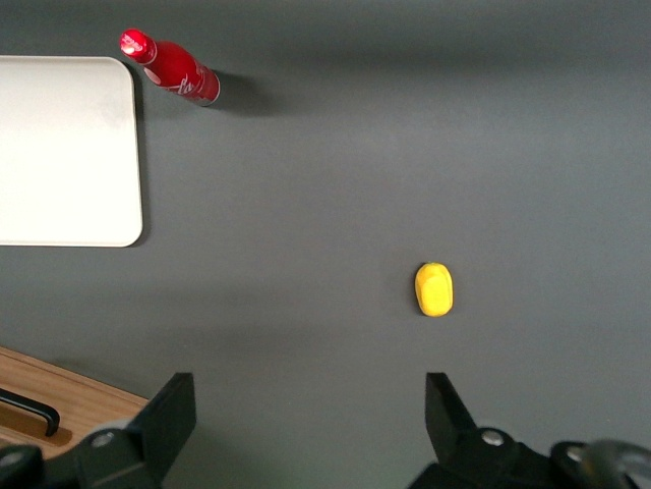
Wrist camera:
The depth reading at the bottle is 0.425 m.
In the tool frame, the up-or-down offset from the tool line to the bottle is 0.209 m up.
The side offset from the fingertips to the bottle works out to 0.163 m to the left.
